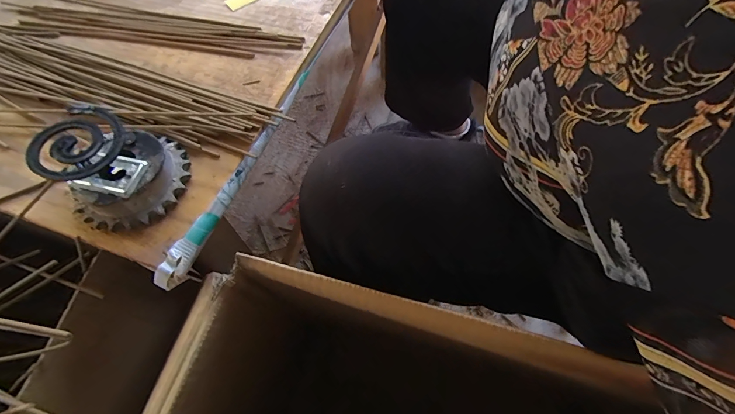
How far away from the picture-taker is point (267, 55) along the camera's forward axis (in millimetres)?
357

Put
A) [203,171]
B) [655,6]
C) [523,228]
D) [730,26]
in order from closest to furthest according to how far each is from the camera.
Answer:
[730,26], [655,6], [523,228], [203,171]

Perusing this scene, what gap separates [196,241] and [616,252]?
267 mm

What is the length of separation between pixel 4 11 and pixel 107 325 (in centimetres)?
39.6

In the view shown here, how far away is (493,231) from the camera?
273 millimetres

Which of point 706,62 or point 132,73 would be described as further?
point 132,73

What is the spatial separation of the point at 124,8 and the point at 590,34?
0.48m

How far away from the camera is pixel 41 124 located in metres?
0.32

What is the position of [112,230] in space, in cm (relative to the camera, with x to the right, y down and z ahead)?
(-19.7, 1.8, 26.3)

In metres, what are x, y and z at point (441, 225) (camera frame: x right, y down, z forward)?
(0.062, 0.015, 0.286)

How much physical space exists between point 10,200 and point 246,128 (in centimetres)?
19.7

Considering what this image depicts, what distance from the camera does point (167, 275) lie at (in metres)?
0.25

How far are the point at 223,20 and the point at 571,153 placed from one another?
0.39 meters

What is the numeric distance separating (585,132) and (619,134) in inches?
0.54

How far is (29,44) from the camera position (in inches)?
14.61

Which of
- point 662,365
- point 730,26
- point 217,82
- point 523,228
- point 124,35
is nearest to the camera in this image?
point 730,26

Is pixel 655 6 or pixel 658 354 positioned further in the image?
pixel 658 354

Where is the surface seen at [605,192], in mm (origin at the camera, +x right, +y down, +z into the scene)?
(101, -6, 145)

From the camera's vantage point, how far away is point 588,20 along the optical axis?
0.519ft

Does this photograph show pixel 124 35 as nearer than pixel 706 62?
No

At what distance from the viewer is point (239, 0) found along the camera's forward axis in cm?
40.0

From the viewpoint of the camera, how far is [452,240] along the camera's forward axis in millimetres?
281

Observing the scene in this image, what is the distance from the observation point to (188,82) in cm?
34.3
